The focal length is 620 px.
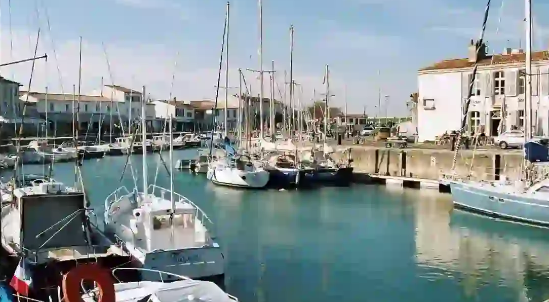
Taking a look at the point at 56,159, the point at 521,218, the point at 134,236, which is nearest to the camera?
the point at 134,236

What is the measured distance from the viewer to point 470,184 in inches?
1248

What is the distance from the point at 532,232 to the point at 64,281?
21726 mm

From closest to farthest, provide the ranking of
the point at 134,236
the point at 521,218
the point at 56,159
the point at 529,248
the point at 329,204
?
the point at 134,236, the point at 529,248, the point at 521,218, the point at 329,204, the point at 56,159

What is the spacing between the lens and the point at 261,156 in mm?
49601

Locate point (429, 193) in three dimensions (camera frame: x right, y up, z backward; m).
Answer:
(9.93, -2.75, -39.83)

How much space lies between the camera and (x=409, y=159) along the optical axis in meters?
45.0

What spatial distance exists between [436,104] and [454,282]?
1295 inches

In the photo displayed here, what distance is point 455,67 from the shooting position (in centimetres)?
4897

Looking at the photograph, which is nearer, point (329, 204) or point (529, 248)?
point (529, 248)

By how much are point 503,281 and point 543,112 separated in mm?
27765

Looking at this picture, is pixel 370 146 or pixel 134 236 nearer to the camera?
pixel 134 236

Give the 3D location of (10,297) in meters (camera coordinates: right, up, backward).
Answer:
(-3.96, -2.20, -9.46)

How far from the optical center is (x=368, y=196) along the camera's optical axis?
39291 mm

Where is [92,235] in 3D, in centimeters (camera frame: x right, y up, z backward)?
(-569, -264, -1965)

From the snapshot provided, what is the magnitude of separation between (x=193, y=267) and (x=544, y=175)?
20.0 metres

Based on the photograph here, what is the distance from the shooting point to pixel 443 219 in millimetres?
30619

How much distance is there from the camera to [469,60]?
49.9 meters

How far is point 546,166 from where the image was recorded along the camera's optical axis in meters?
30.6

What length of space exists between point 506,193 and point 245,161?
19.6 metres

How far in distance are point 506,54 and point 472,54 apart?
2.62 m

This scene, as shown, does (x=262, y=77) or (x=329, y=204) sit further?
(x=262, y=77)

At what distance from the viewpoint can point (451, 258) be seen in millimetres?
22443
